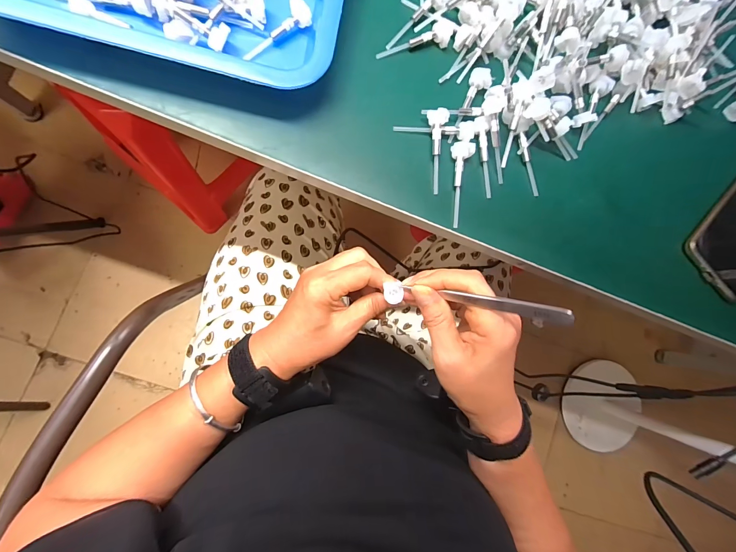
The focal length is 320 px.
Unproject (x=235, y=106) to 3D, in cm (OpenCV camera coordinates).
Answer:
(-10.2, -13.0, 24.6)

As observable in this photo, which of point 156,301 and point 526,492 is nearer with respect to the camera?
point 526,492

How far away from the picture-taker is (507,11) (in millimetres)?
284

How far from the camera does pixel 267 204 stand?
487 millimetres

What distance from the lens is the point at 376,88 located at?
271 millimetres

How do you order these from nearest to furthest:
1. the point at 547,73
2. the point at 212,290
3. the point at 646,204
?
1. the point at 547,73
2. the point at 646,204
3. the point at 212,290

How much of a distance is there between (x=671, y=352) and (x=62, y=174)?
77.79 inches

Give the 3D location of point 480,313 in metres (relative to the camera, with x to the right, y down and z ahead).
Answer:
(0.079, 0.026, 0.228)

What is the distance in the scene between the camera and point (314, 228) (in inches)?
19.70

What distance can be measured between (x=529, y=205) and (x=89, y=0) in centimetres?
37.0

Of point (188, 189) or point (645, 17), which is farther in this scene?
point (188, 189)

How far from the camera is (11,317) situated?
33.95 inches

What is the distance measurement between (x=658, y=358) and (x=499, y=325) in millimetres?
1300

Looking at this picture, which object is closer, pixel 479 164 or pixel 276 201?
pixel 479 164

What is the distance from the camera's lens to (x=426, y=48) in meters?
0.28

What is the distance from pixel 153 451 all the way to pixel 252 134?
0.857 ft

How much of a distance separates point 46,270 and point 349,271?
1054mm

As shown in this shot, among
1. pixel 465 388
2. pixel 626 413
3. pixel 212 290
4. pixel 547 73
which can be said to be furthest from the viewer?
pixel 626 413

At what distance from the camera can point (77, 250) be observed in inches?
34.22

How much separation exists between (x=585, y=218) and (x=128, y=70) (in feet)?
1.29

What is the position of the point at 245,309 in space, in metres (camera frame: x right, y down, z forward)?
(-0.165, 0.045, 0.432)

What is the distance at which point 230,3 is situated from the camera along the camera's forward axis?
23.8 cm

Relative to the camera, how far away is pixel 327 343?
0.858 ft
